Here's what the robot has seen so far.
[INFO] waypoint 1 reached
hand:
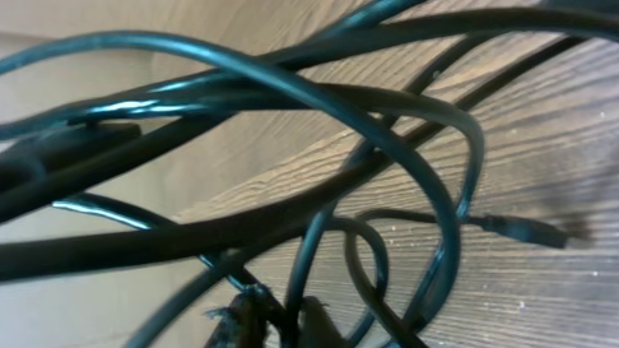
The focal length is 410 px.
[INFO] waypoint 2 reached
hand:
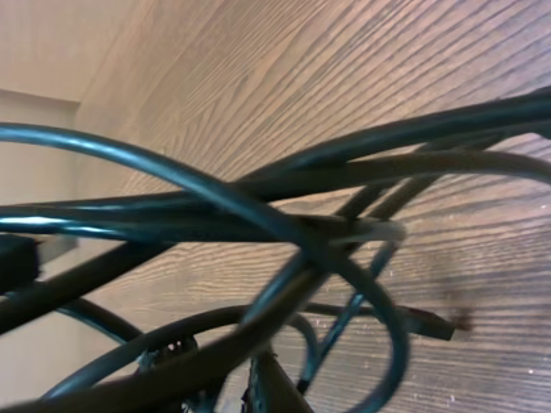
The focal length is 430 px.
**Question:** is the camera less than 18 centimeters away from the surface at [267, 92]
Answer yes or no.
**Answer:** No.

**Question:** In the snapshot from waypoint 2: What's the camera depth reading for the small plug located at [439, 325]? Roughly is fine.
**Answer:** About 23 centimeters.

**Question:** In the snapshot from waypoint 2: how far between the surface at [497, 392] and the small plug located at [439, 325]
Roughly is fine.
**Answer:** About 4 centimeters.

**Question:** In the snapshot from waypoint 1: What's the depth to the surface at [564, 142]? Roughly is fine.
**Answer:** About 20 centimeters.

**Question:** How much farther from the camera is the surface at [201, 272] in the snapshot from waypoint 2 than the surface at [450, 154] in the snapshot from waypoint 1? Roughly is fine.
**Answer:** 18 centimeters.

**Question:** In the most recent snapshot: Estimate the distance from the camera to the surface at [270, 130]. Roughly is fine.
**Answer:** About 35 centimeters.

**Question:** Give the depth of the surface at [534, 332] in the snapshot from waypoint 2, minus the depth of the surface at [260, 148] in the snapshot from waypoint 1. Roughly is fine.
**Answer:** -28 centimeters.

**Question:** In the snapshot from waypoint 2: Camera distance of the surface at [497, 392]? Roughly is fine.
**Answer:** About 21 centimeters.

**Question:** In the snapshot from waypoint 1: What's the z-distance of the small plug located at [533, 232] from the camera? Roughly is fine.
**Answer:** About 22 centimeters.

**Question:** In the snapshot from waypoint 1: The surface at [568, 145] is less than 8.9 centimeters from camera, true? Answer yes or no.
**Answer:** No.

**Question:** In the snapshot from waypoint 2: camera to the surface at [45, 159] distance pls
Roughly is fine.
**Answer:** About 88 centimeters.

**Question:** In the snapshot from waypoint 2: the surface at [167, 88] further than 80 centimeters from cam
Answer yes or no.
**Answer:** No.

